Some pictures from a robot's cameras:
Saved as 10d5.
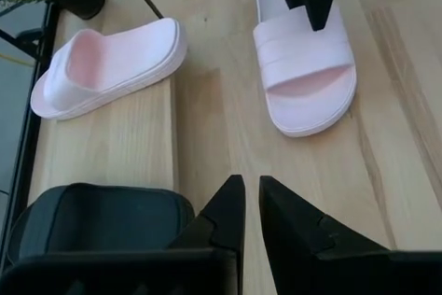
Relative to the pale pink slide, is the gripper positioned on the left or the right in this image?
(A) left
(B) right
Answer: (B) right
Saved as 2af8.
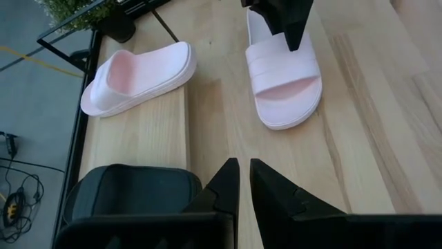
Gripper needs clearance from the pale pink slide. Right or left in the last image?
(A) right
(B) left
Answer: (A) right
